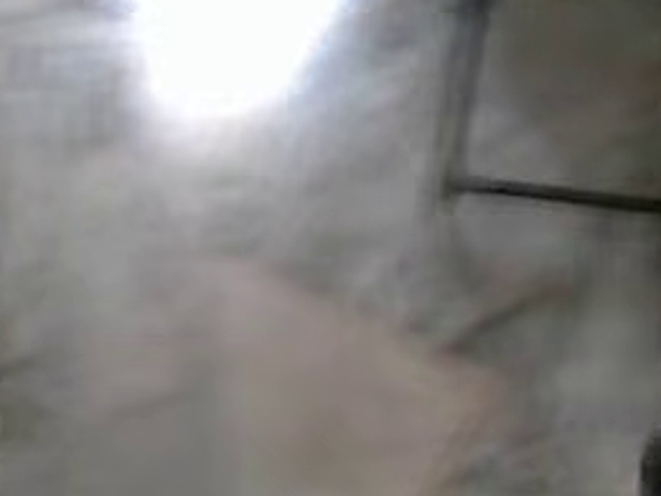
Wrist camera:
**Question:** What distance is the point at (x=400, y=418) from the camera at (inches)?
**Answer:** approx. 38.4 inches

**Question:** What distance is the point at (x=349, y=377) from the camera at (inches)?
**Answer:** approx. 39.7 inches

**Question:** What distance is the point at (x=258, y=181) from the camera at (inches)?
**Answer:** approx. 48.6 inches

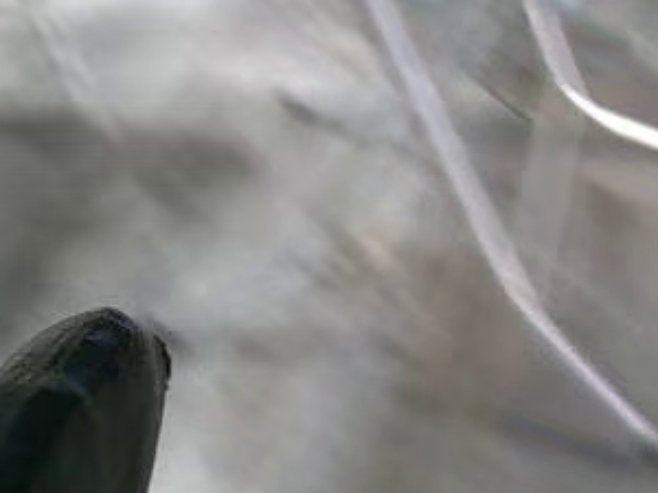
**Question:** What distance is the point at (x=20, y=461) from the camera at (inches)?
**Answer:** approx. 2.6 inches

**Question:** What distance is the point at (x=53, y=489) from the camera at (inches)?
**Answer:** approx. 2.7 inches

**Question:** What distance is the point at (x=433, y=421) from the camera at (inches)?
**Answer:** approx. 37.6 inches

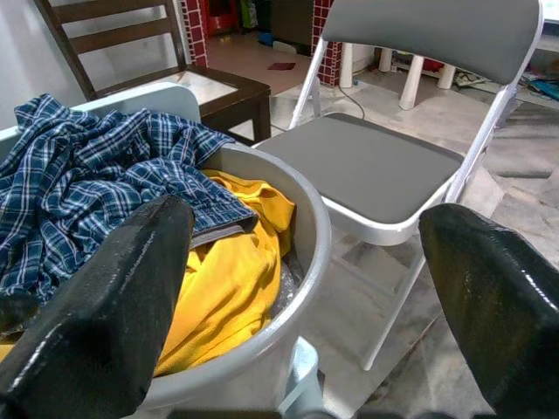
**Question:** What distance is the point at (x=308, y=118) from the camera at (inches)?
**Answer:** approx. 37.3 inches

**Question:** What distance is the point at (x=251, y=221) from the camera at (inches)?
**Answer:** approx. 14.9 inches

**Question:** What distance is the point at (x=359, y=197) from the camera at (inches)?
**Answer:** approx. 25.6 inches

